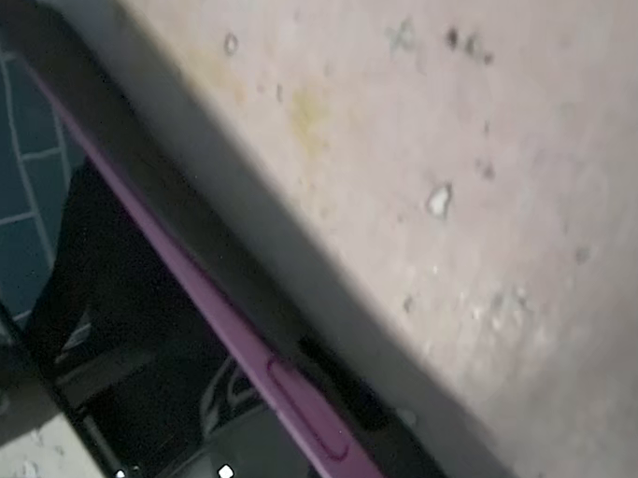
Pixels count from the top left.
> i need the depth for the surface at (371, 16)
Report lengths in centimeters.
8.7 cm
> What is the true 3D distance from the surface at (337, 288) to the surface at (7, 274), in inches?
3.4 in
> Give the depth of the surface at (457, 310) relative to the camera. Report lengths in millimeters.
90 mm
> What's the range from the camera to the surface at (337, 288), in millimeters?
105 mm
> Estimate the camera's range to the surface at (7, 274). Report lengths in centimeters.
15.5 cm
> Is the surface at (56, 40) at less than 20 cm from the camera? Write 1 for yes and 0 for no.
1
